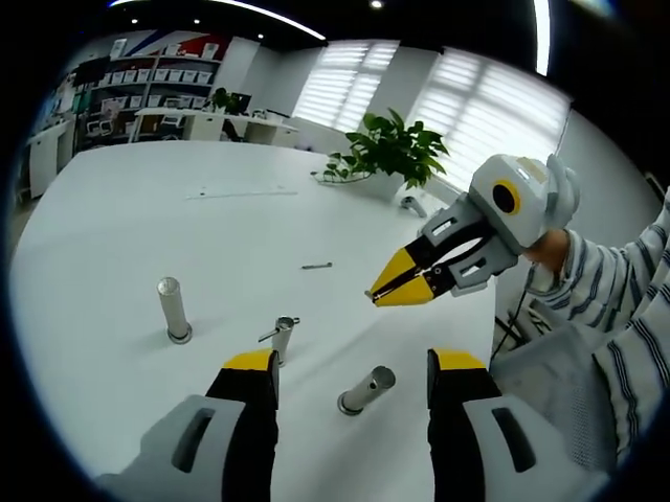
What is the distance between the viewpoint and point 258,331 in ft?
0.656

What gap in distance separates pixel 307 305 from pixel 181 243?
197mm

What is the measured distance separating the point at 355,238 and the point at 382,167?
1.383ft

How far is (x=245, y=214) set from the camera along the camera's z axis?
36.7 centimetres

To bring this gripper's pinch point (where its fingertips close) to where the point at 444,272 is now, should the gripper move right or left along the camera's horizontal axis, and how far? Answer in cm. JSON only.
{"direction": "right", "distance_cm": 7.3}

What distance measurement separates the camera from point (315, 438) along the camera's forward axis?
13.2 cm

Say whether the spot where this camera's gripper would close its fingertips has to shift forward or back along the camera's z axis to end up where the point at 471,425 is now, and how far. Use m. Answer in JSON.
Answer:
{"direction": "back", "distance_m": 0.070}

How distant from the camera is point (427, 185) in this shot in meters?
2.233

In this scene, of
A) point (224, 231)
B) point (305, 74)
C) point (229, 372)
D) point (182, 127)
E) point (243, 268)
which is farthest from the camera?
point (305, 74)

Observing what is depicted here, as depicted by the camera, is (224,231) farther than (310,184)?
No

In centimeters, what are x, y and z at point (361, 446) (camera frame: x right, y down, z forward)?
(1.1, 16.3, 13.7)

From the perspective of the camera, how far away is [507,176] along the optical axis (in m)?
0.116

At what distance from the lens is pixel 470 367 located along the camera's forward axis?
7.4cm

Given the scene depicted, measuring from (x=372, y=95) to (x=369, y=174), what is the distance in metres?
2.629

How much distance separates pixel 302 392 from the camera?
0.542ft

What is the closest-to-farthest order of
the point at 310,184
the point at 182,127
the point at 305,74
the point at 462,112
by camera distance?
the point at 310,184
the point at 462,112
the point at 182,127
the point at 305,74

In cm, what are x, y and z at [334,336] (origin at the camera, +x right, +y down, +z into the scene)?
(-1.6, 8.9, 23.5)

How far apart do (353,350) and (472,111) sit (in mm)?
2682

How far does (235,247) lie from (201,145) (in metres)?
0.693

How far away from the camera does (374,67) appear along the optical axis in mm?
2377

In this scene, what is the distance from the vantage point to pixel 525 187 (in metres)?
0.107

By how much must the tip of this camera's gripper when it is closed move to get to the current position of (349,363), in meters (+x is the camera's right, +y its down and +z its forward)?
(-0.003, 0.053, 0.096)

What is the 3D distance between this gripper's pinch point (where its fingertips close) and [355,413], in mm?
95

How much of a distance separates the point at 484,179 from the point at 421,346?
22.2 cm

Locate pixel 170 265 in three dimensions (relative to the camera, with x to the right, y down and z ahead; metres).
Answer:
(-0.217, 0.011, 0.205)

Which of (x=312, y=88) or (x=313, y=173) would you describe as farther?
(x=312, y=88)

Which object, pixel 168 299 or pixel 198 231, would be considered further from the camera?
pixel 198 231
